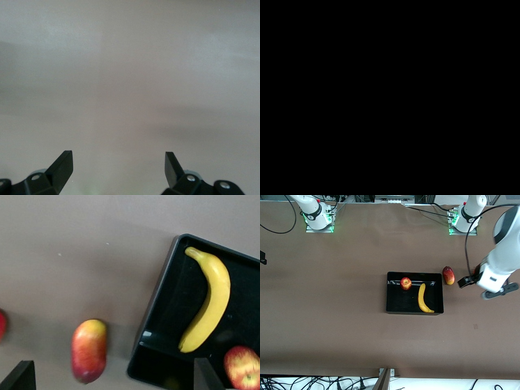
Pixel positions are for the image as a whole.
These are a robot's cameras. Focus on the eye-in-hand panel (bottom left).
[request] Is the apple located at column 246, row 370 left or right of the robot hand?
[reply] Right
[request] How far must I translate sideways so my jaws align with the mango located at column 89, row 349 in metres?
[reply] Left by 0.066 m
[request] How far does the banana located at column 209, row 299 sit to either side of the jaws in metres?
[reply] Right by 0.140 m
